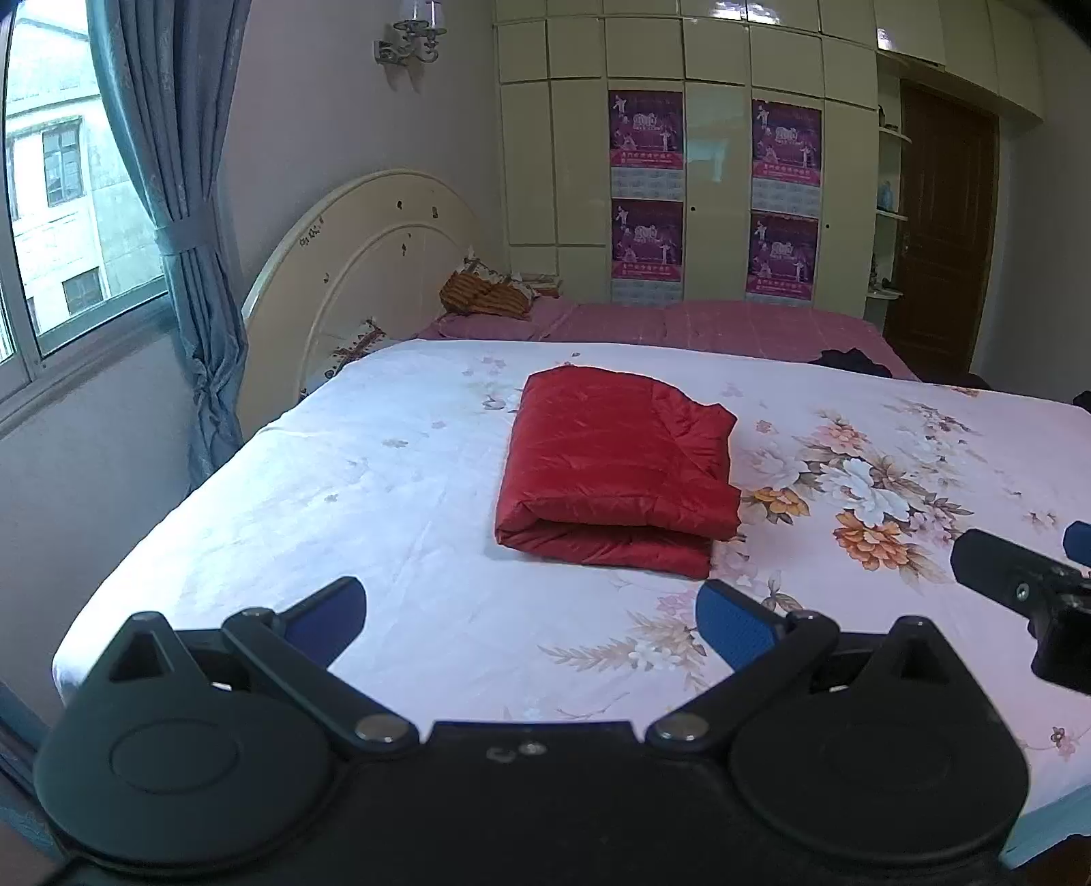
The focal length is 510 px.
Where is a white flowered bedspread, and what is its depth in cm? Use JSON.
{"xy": [340, 491], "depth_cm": 56.3}
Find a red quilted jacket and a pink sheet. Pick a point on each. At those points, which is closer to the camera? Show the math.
Red quilted jacket: pixel (614, 464), depth ≈ 47.4 cm
Pink sheet: pixel (716, 324), depth ≈ 185.1 cm
Comparison: 47.4 < 185.1
Answer: red quilted jacket
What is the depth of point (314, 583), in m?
0.435
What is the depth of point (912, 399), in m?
0.741
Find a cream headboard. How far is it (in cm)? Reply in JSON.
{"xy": [354, 273], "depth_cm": 135.2}
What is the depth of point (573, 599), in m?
0.421
